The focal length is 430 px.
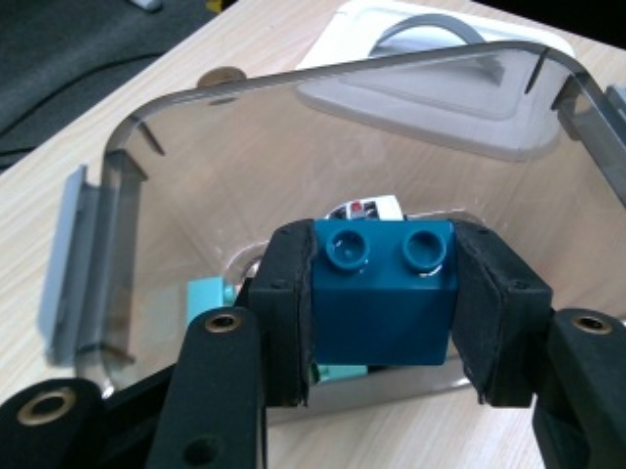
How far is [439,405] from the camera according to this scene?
0.250m

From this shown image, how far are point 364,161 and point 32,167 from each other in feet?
0.993

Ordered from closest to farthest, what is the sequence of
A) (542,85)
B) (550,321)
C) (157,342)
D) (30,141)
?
(550,321) → (157,342) → (542,85) → (30,141)

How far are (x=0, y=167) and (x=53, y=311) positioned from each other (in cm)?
140.7

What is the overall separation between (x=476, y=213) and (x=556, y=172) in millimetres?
79

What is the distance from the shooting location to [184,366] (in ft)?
0.207

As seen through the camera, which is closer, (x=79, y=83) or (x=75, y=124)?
(x=75, y=124)

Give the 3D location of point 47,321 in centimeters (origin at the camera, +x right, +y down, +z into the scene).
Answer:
(-9.7, 3.2, 16.4)

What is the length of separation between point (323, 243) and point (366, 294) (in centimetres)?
1.9

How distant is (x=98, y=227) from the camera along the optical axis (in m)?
0.188

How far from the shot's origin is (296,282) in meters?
0.080

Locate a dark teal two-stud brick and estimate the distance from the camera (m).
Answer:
(380, 292), 0.097 m

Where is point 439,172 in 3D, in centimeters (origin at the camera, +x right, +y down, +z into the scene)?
(8.9, -4.3, 29.2)

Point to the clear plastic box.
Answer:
[615, 137]

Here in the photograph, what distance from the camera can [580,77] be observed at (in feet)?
0.657

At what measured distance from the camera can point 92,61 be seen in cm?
152.3

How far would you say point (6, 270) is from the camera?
1.098 feet

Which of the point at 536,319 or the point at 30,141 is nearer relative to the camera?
the point at 536,319

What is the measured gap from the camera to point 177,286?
0.756 ft
